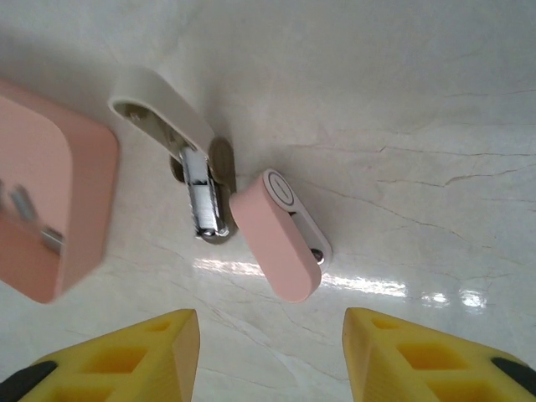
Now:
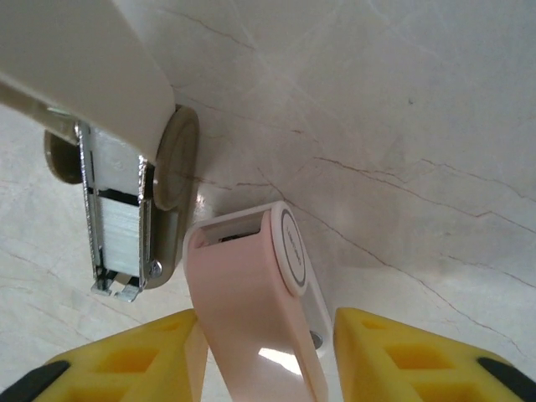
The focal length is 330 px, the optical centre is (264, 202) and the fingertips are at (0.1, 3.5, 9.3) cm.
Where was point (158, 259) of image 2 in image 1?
[225, 222]
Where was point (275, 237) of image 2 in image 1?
[266, 182]
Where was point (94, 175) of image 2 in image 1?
[189, 175]
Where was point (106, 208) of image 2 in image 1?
[196, 191]
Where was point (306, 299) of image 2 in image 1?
[301, 223]
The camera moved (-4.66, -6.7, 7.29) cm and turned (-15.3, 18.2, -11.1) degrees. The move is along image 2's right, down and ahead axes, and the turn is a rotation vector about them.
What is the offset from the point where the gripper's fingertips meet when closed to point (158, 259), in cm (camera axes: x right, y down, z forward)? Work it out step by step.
Same point in image 1: (225, 222)
Lens distortion: small
Corrected for the turn = (225, 222) rotated by (15.3, -18.2, 11.1) degrees = (114, 110)
Shift in y = 110 - 259 = -149 px
Pixels from centre = 110 - 202 = -92 px
Depth = (focal length × move down - pixels from centre × move ahead) / shift = (330 × (-6.7) - (-92) × 7.29) / (-149) = (-2211 - (-670.68)) / (-149) = -1540.32 / (-149) = 10.3 cm
Right of the camera = (x - centre x) × depth / focal length = (158 - 264) × 10.3 / 330 = -3.3 cm
Down from the camera = (y - centre y) × depth / focal length = (259 - 202) × 10.3 / 330 = 1.8 cm
From the fingertips = (right, down, depth) - fingertips = (-3.3, 1.8, 10.3) - (0.1, 3.5, 9.3) = (-3.4, -1.7, 1.0) cm
Between the fingers? no
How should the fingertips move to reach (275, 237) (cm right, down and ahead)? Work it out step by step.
Same point in image 1: (266, 182)
Lens distortion: small
Corrected for the turn = (266, 182) rotated by (15.3, -18.2, 11.1) degrees = (168, 76)
Shift in y = 76 - 237 = -161 px
Pixels from centre = 76 - 202 = -126 px
Depth = (focal length × move down - pixels from centre × move ahead) / shift = (330 × (-6.7) - (-126) × 7.29) / (-161) = (-2211 - (-918.54)) / (-161) = -1292.46 / (-161) = 8.0 cm
Right of the camera = (x - centre x) × depth / focal length = (275 - 264) × 8.0 / 330 = 0.3 cm
Down from the camera = (y - centre y) × depth / focal length = (237 - 202) × 8.0 / 330 = 0.8 cm
From the fingertips = (right, down, depth) - fingertips = (0.3, 0.8, 8.0) - (0.1, 3.5, 9.3) = (0.2, -2.7, -1.3) cm
Between the fingers? no
